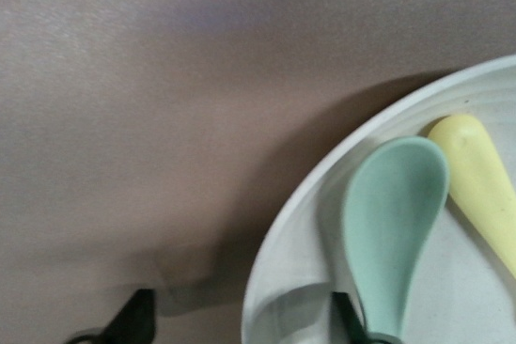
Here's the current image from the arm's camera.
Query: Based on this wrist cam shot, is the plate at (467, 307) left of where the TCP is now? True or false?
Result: false
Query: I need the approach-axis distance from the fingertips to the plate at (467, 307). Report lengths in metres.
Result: 0.006
